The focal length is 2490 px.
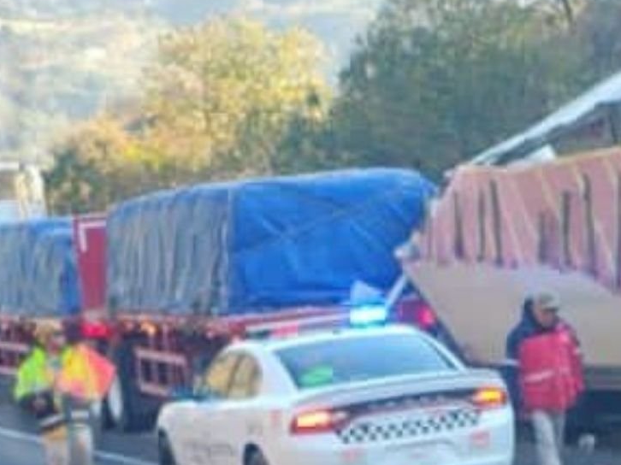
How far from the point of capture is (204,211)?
28081 millimetres

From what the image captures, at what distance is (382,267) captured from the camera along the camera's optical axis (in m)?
27.0

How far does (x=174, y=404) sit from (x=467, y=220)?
5914 mm

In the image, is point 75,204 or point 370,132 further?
point 75,204

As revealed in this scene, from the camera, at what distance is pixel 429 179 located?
39.4m

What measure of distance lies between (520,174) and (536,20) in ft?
78.4

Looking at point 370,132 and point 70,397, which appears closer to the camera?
point 70,397

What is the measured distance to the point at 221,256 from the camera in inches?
1065

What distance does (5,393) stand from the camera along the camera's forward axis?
138 feet

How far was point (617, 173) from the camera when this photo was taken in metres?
21.3

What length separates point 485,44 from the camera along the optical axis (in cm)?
4124

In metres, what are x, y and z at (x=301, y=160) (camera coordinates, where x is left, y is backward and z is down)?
(0.17, -46.46, -1.35)

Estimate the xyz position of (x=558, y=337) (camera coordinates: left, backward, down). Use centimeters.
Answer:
(-178, -1796, 75)

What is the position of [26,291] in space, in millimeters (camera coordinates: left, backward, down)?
(4158, -36521, 859)

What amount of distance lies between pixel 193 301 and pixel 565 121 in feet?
16.0

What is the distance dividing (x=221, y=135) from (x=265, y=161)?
1461cm

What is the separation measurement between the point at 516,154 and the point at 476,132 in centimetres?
1386

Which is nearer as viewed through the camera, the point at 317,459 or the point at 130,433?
the point at 317,459

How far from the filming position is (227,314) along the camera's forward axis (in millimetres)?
26481

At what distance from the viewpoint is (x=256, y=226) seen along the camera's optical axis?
2698 centimetres

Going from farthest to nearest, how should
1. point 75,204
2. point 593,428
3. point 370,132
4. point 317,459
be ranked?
point 75,204 → point 370,132 → point 593,428 → point 317,459

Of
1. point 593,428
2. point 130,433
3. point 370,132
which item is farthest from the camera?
point 370,132

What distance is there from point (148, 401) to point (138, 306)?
123 cm
